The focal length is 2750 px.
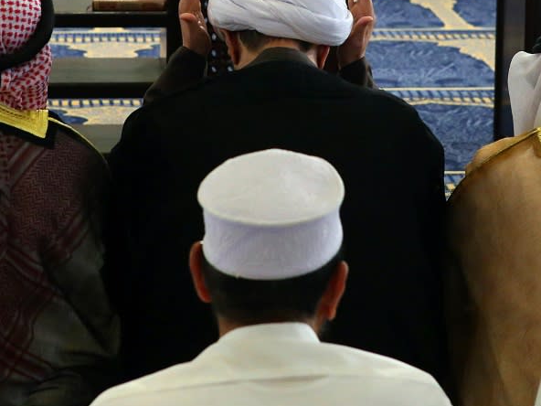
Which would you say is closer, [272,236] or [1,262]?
[272,236]

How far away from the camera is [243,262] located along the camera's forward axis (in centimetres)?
301

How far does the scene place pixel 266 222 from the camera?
9.82 ft

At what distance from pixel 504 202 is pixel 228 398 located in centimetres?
207

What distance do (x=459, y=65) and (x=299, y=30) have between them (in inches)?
301

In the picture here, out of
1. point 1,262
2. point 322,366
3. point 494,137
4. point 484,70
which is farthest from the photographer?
point 484,70

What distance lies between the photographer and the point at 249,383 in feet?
9.38

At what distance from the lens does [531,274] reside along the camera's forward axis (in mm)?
4668

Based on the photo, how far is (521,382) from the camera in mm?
4665

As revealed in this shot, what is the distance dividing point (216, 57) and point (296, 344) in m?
4.85

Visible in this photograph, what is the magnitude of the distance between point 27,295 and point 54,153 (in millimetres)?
249

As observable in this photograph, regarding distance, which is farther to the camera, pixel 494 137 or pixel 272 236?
pixel 494 137

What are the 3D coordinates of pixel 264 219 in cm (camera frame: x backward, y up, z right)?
(-300, -2, -1)

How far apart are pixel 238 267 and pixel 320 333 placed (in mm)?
244

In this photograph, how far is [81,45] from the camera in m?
12.9

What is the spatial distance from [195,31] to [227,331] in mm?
2430

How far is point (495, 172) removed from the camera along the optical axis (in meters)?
4.92

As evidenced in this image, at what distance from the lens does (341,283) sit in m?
3.10

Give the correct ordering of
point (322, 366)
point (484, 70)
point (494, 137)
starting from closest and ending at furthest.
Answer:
point (322, 366), point (494, 137), point (484, 70)

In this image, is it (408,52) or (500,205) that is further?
(408,52)

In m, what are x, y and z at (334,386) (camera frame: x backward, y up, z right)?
(-2.87, -0.19, 0.07)

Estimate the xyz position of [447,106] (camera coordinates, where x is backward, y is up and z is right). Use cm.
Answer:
(-1129, 40, 73)

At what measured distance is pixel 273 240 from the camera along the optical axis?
9.82ft
